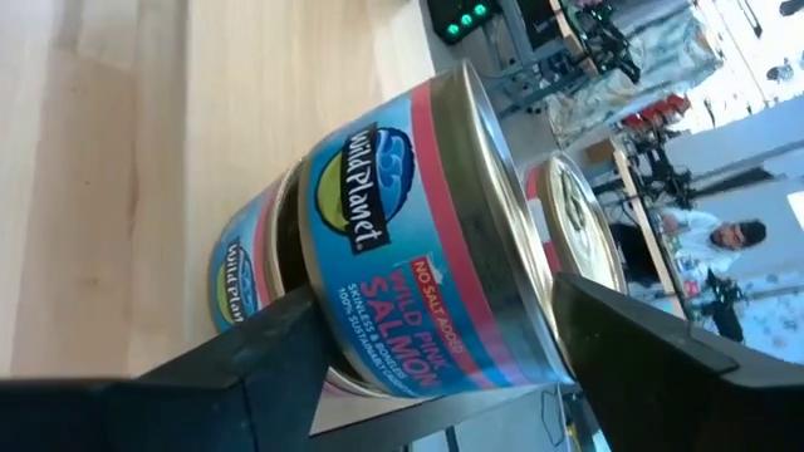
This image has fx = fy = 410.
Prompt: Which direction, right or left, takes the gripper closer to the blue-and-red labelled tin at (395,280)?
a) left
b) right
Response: a

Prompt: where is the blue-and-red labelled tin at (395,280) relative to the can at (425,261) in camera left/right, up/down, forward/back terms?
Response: Left 0.006 m, down 0.004 m, forward 0.002 m

